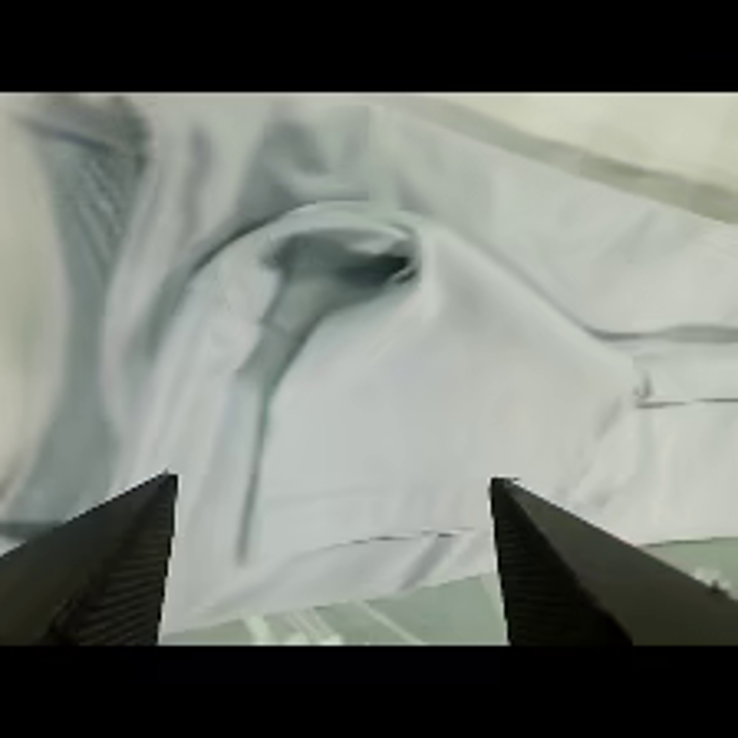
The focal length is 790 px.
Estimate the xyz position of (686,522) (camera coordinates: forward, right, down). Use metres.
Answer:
(0.471, 0.204, 0.084)

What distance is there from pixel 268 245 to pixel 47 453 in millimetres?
87

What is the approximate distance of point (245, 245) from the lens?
0.231 metres

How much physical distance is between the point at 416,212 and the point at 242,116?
0.241ft

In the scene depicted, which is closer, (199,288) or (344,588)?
(199,288)

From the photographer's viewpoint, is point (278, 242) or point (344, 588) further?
point (344, 588)

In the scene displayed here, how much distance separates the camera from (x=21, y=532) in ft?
0.750

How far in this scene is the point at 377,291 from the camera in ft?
0.885

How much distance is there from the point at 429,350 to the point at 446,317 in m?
0.015

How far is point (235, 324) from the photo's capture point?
9.34 inches

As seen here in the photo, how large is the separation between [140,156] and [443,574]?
24.0 centimetres

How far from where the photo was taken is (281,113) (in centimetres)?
22.5

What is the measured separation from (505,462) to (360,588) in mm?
87

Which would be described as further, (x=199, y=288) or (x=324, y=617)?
(x=324, y=617)

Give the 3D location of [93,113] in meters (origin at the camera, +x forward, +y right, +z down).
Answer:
(0.197, -0.062, -0.067)

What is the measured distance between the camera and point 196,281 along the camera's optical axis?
22.5 cm

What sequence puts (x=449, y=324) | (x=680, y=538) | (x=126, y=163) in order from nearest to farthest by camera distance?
(x=126, y=163)
(x=449, y=324)
(x=680, y=538)

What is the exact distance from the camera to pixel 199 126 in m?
0.212

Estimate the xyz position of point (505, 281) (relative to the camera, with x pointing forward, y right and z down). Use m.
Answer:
(0.305, 0.062, -0.039)

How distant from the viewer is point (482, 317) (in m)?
0.307

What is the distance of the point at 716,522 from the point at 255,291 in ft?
1.238

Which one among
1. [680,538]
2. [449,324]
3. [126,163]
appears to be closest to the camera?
[126,163]

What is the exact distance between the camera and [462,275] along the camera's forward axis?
0.290m
